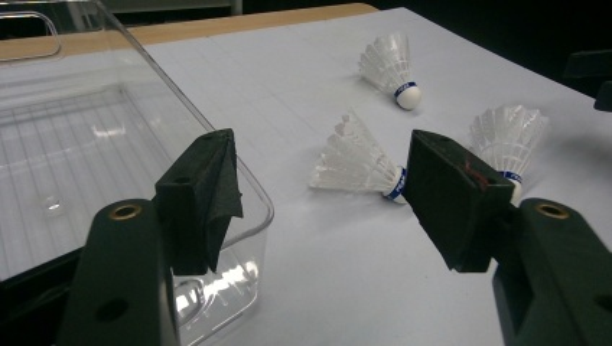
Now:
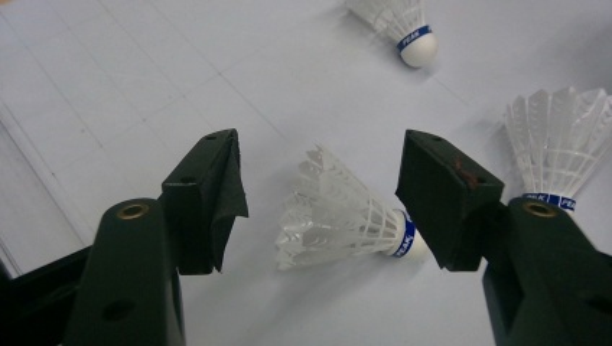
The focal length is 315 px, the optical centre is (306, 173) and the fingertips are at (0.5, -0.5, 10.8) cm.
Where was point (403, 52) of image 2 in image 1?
[398, 98]
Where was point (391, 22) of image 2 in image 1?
[390, 79]
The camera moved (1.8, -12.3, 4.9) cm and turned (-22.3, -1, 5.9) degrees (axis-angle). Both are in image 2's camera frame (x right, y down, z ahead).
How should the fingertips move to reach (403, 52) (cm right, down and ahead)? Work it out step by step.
In image 1: (398, 98)
Lens distortion: small
Without the rotation = (398, 98) rotated by (22.3, 1, -5.9) degrees = (407, -67)
Parallax in y = -67 - 52 = -119 px
Pixels from centre = -67 - 173 = -240 px
Depth = (focal length × move down - pixels from centre × move ahead) / parallax = (315 × (-12.3) - (-240) × 4.9) / (-119) = (-3874.5 - (-1176)) / (-119) = -2698.5 / (-119) = 22.7 cm
Right of the camera = (x - centre x) × depth / focal length = (403 - 306) × 22.7 / 315 = 7.0 cm
Down from the camera = (y - centre y) × depth / focal length = (52 - 173) × 22.7 / 315 = -8.7 cm
From the fingertips = (right, down, depth) - fingertips = (7.0, -8.7, 22.7) - (0.5, -0.5, 10.8) = (6.5, -8.2, 11.9) cm
Between the fingers? no
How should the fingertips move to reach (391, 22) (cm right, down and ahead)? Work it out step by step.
In image 1: (390, 79)
Lens distortion: small
Without the rotation = (390, 79) rotated by (22.3, 1, -5.9) degrees = (397, -94)
Parallax in y = -94 - 22 = -116 px
Pixels from centre = -94 - 173 = -267 px
Depth = (focal length × move down - pixels from centre × move ahead) / parallax = (315 × (-12.3) - (-267) × 4.9) / (-116) = (-3874.5 - (-1308.3)) / (-116) = -2566.2 / (-116) = 22.1 cm
Right of the camera = (x - centre x) × depth / focal length = (391 - 306) × 22.1 / 315 = 6.0 cm
Down from the camera = (y - centre y) × depth / focal length = (22 - 173) × 22.1 / 315 = -10.6 cm
From the fingertips = (right, down, depth) - fingertips = (6.0, -10.6, 22.1) - (0.5, -0.5, 10.8) = (5.5, -10.1, 11.3) cm
Between the fingers? no
